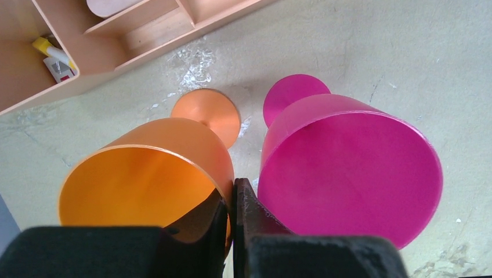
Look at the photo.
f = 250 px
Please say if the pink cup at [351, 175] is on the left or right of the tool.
Going by the photo, right.
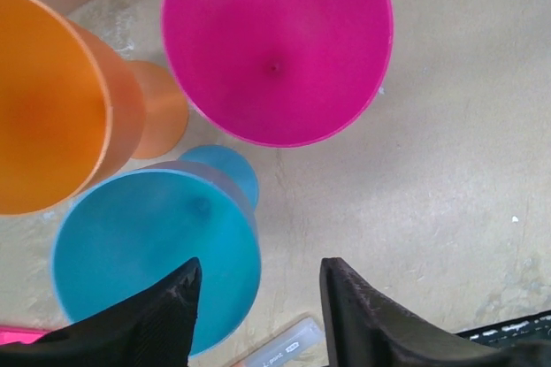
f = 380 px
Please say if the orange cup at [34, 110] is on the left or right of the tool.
Going by the photo, left.
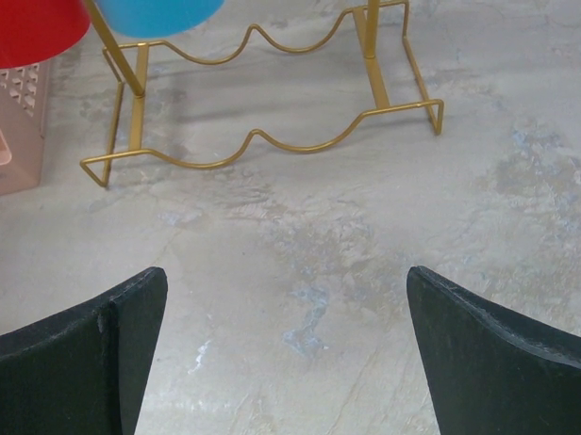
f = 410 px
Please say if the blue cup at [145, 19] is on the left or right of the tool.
Going by the photo, left.
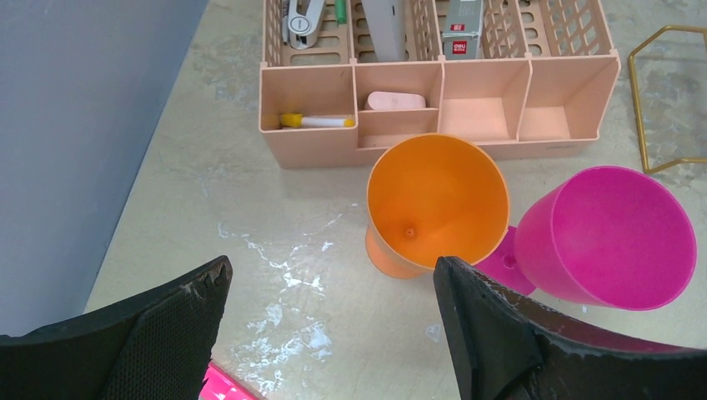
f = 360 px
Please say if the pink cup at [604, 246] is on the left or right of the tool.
Going by the photo, right.
